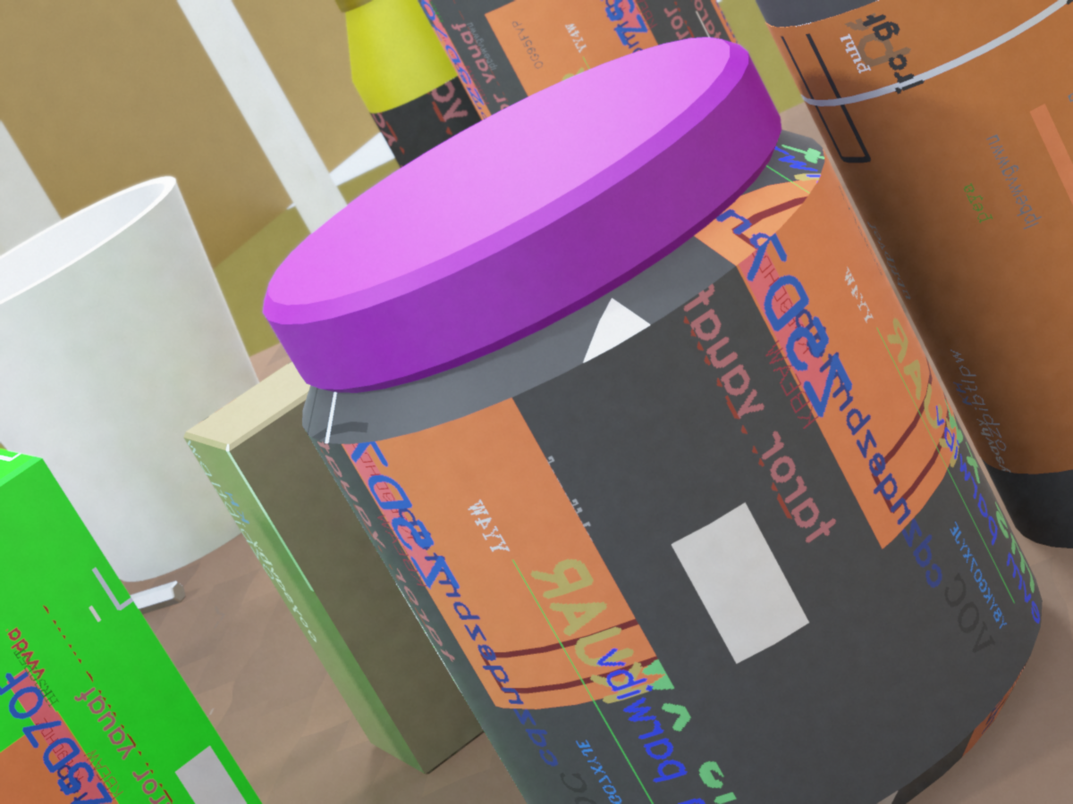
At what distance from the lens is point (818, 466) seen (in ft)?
1.05

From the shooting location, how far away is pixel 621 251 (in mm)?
308

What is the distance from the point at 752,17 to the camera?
15.611 feet

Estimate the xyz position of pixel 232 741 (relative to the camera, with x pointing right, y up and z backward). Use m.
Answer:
(-0.064, -0.072, -0.488)

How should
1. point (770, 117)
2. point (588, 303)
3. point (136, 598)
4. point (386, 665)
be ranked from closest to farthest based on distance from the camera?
1. point (588, 303)
2. point (770, 117)
3. point (386, 665)
4. point (136, 598)

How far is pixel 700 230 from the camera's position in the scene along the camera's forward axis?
1.034 feet

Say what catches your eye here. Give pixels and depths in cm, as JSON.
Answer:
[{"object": "jar", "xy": [660, 450], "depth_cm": 31.2}]

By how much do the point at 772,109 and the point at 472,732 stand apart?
148 millimetres

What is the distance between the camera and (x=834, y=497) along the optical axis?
12.64 inches

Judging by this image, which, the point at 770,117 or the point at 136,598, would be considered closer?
the point at 770,117

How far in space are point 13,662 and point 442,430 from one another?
10.0 cm

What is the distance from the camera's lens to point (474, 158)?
1.169 feet

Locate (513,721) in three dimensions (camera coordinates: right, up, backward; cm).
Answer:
(-0.3, -4.7, -34.1)

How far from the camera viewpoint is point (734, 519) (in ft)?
1.04

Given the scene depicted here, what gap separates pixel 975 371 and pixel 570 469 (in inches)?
3.60

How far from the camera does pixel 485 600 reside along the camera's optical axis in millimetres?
328

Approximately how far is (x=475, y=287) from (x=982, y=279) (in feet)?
0.31

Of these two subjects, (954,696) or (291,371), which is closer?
(954,696)
